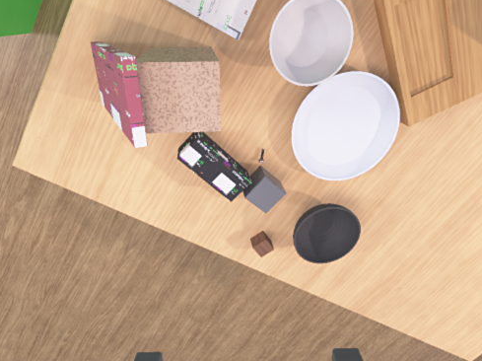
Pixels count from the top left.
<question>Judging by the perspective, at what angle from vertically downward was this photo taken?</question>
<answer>27°.</answer>
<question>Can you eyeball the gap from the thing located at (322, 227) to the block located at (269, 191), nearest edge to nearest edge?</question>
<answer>4.7 cm.</answer>
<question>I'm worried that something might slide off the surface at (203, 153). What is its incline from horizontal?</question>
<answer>0°.</answer>
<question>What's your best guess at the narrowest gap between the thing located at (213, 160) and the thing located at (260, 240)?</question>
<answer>9.1 cm.</answer>
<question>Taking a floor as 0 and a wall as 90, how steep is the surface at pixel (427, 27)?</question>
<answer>0°.</answer>
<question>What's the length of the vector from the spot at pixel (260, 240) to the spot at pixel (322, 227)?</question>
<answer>10.2 cm.</answer>
